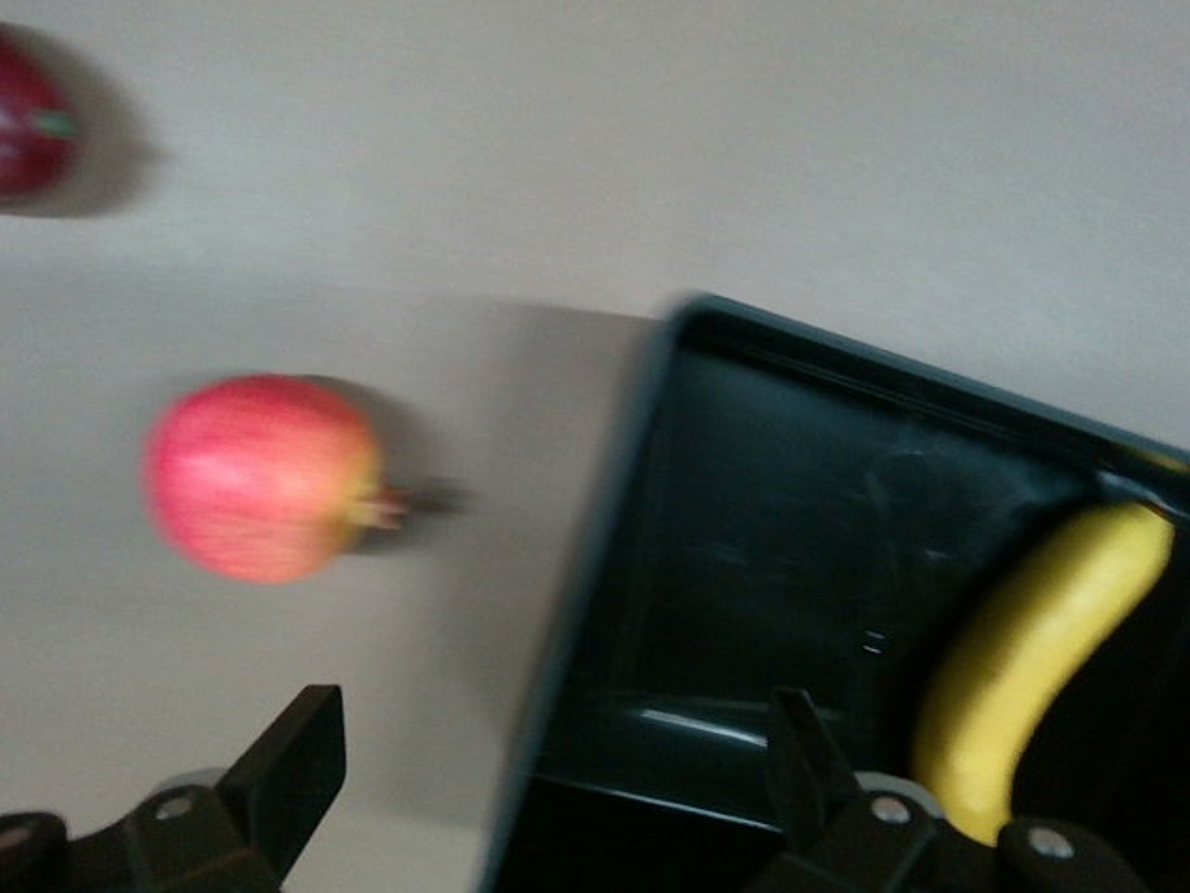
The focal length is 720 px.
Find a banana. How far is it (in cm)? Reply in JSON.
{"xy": [1060, 603], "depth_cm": 30.5}
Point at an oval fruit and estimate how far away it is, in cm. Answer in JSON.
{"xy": [263, 464], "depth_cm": 23.8}
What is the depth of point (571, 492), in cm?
31.6
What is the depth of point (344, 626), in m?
0.32
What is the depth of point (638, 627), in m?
0.33
